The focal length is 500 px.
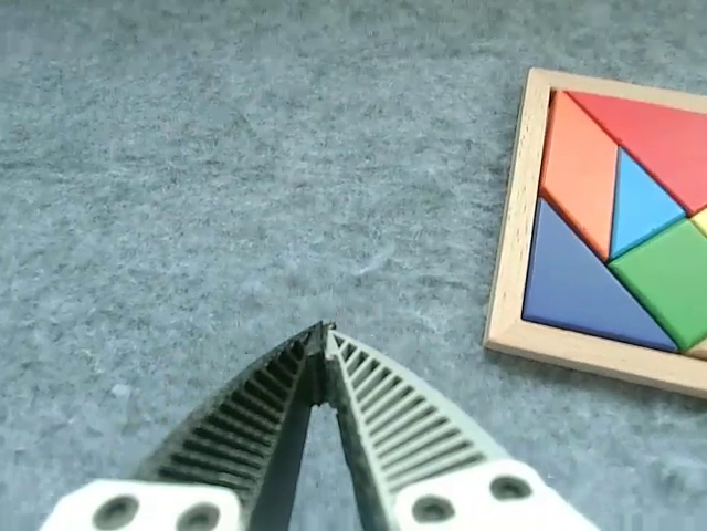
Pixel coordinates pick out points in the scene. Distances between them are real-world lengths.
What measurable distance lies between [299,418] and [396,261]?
84 millimetres

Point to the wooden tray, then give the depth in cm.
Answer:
[510, 220], 17.6 cm

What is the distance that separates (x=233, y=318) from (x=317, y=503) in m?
0.065

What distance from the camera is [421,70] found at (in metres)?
0.216

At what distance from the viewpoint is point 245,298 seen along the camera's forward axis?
17.5 centimetres

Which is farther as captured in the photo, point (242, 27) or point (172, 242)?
point (242, 27)

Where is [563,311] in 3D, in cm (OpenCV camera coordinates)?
(6.8, 1.4, 16.0)

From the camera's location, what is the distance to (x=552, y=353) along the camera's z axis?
0.155 metres

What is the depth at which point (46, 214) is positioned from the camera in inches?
7.57

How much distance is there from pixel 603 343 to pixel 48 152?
0.720 feet

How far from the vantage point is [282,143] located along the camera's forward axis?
20.2 cm

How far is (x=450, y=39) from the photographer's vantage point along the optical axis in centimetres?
22.3

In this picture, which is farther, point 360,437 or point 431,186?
point 431,186

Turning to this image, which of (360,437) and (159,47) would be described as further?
(159,47)

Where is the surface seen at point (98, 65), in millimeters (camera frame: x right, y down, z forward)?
(-113, -89, 223)

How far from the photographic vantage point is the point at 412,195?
19.0 cm

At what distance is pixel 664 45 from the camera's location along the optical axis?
0.712 feet

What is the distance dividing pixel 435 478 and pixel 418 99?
16.9cm
